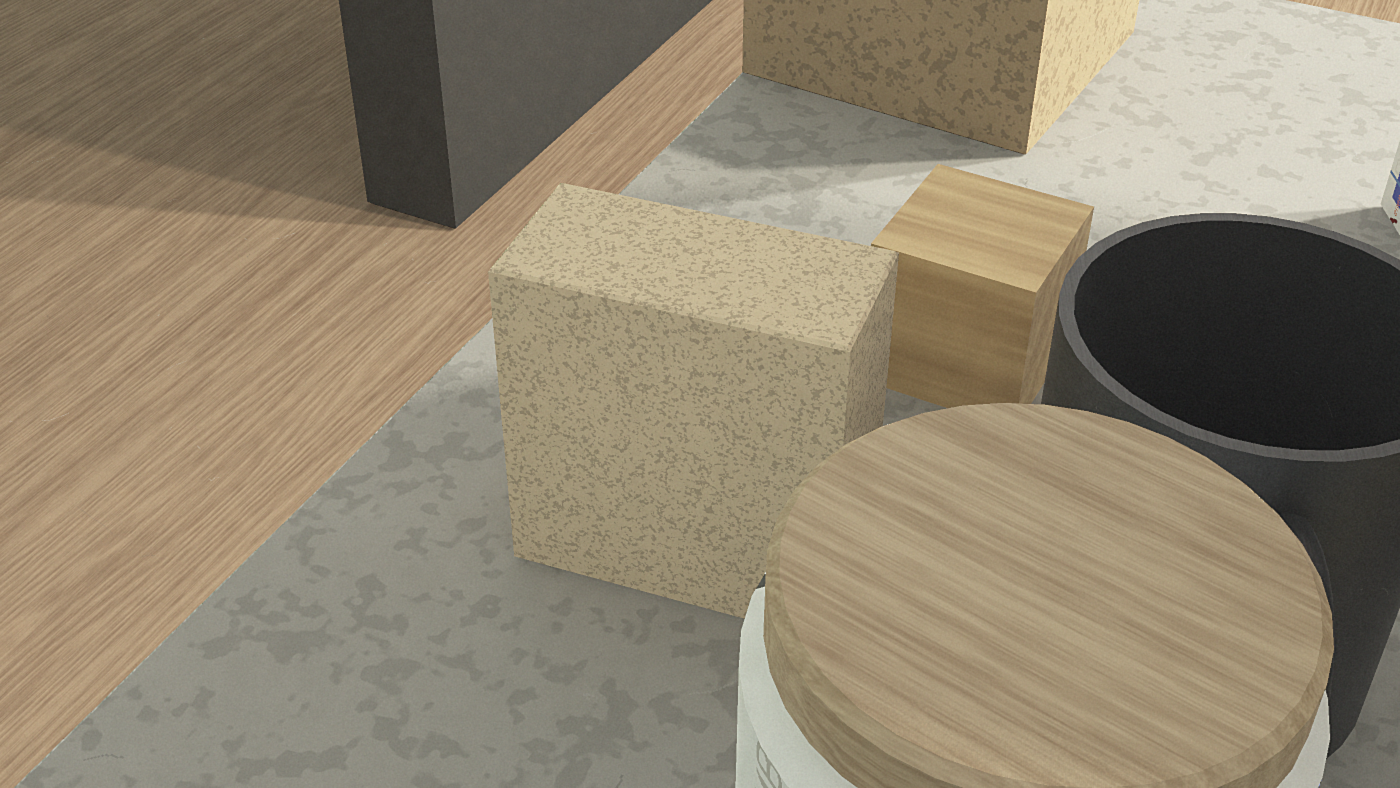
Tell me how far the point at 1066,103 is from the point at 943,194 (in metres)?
0.145

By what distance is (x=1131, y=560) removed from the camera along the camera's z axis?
0.250 metres

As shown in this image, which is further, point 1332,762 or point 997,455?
point 1332,762

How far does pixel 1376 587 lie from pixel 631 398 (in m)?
0.156

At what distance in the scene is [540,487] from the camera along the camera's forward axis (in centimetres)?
39.5

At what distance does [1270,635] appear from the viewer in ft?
0.783

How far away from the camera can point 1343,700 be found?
35.3 centimetres

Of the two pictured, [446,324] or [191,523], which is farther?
[446,324]

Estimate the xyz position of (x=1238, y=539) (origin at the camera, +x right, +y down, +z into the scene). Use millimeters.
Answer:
(81, 22, 254)

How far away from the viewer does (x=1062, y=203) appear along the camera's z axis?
0.455 meters

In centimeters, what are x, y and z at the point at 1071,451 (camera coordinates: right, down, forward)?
(5.9, 0.9, 26.9)

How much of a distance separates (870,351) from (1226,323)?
84mm

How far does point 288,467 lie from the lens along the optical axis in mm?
1385

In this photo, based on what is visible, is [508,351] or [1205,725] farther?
[508,351]

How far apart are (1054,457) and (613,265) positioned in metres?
0.124

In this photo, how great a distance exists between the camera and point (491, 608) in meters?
0.401

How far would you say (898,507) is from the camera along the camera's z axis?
0.259 m
